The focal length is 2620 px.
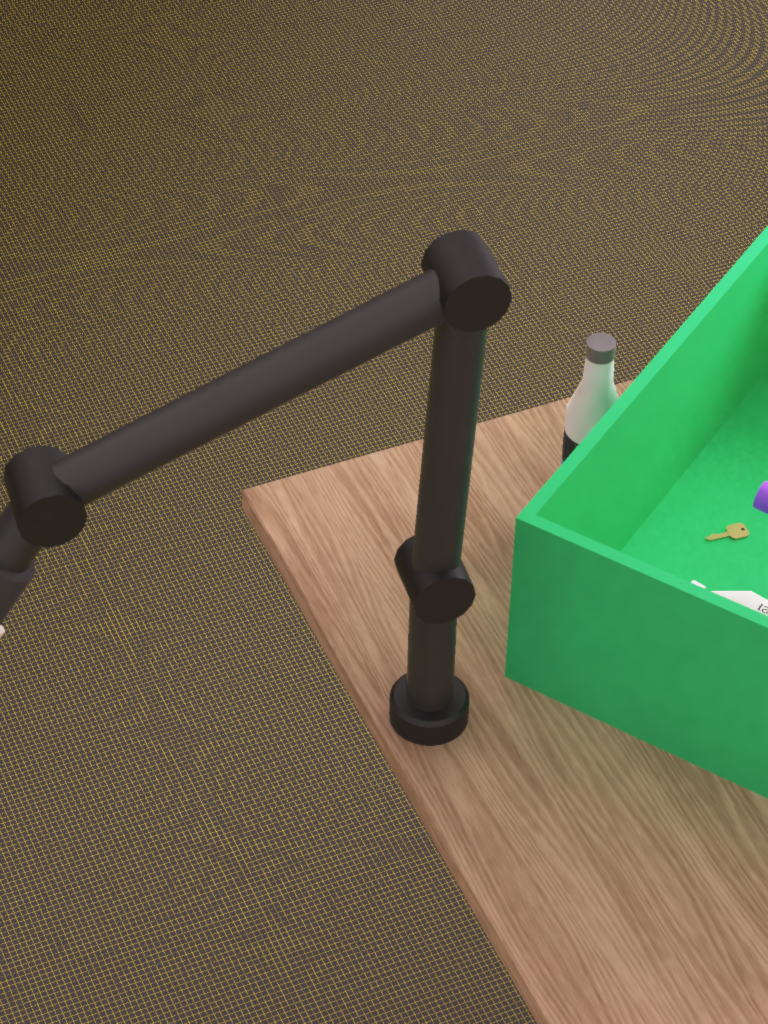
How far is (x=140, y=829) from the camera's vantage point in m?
3.559

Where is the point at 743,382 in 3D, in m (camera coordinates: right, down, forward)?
(0.397, -0.143, 2.899)

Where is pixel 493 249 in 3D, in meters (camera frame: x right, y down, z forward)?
(0.188, -0.450, 4.492)

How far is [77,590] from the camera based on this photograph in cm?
388.5

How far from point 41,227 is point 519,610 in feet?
7.147

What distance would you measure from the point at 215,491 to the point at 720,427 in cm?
131.8

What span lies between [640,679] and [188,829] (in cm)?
120.1

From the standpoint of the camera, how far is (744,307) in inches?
109.97

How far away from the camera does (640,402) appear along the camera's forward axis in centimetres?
261.3

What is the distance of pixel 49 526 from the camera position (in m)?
2.211

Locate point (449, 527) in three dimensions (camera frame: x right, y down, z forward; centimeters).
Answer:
(5.9, 1.4, 236.8)

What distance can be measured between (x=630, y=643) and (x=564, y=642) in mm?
79

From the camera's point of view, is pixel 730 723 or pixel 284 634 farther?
pixel 284 634

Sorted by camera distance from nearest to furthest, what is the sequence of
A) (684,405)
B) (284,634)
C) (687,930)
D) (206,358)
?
(687,930) → (684,405) → (284,634) → (206,358)

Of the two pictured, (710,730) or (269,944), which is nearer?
(710,730)

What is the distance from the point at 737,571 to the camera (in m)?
2.728

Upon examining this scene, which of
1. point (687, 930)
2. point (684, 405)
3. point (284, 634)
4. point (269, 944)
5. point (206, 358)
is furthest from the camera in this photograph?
point (206, 358)

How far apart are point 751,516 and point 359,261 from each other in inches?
70.15

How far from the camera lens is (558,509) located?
99.31 inches

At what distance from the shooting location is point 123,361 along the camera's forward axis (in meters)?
4.263

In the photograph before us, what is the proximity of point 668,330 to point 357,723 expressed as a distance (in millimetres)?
1012

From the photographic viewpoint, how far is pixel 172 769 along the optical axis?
3.637 m

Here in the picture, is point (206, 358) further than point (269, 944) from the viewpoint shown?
Yes
